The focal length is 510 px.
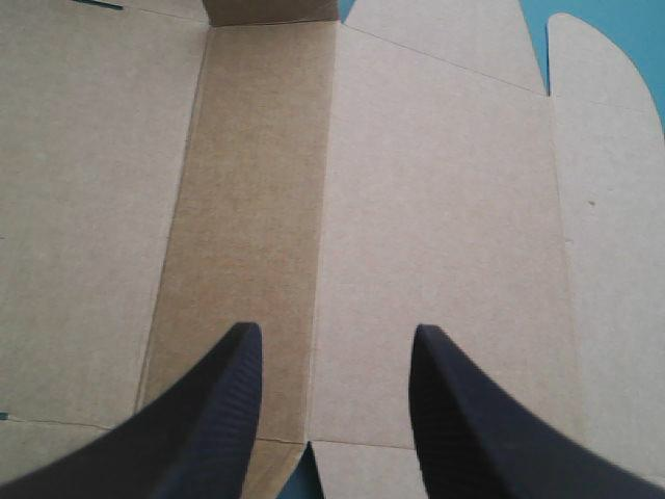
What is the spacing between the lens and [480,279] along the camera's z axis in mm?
348

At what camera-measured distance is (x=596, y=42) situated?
0.46 meters

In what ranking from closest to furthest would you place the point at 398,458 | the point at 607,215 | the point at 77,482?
1. the point at 77,482
2. the point at 398,458
3. the point at 607,215

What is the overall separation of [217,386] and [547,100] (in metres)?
0.41

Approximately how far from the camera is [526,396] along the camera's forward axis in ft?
1.06

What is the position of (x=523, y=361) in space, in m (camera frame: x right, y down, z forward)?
(0.124, 0.088, 0.334)

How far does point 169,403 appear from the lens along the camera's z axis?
83 mm

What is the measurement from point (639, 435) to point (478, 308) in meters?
0.13

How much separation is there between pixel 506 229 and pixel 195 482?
332 millimetres

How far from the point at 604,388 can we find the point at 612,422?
0.84 inches

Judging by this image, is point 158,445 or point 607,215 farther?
point 607,215

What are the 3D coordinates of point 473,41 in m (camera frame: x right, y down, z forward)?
(0.117, -0.152, 0.426)

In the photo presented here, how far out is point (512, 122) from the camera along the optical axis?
404 mm

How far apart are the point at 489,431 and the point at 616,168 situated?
0.40 metres

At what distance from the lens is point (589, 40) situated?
0.46 meters

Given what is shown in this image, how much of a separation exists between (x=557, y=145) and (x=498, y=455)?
15.04 inches

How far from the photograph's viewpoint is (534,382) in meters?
0.33

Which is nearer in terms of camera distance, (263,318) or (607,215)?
(263,318)

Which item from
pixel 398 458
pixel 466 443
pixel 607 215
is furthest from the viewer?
pixel 607 215

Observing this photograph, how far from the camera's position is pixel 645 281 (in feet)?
1.24

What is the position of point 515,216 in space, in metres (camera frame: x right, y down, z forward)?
(0.133, -0.006, 0.373)

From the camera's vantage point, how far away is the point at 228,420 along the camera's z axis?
8.9 cm

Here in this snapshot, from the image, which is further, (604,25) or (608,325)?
(604,25)
